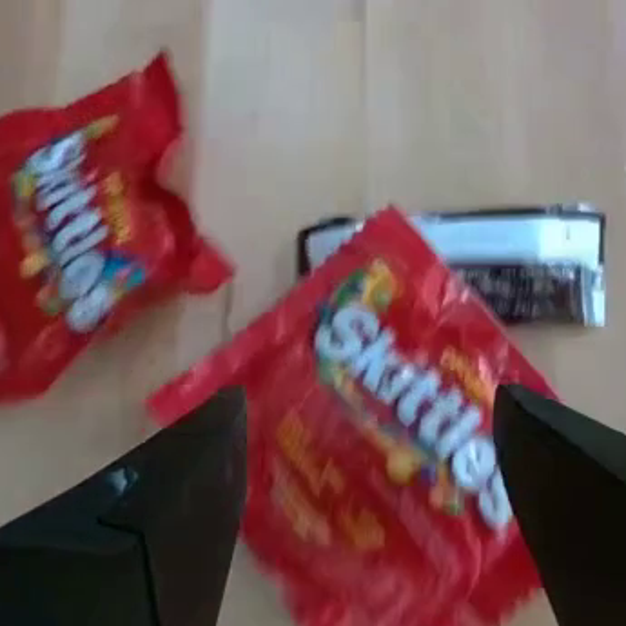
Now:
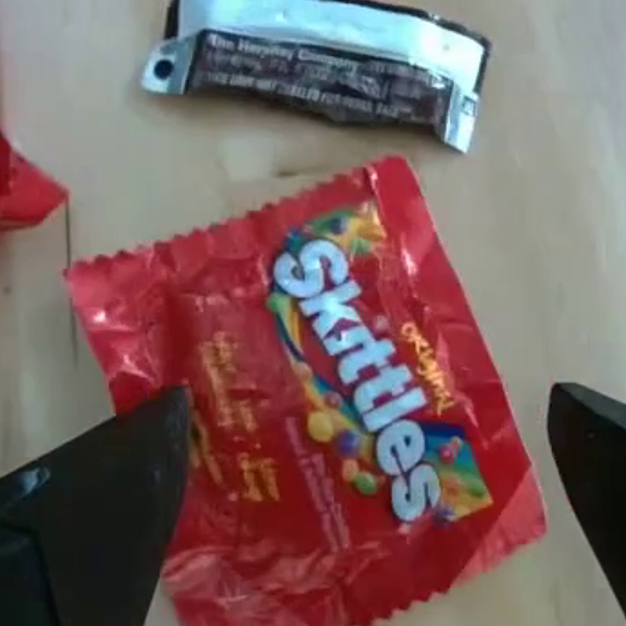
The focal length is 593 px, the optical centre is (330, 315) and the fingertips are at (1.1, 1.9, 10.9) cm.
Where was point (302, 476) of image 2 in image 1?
[394, 514]
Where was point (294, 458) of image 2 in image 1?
[385, 500]
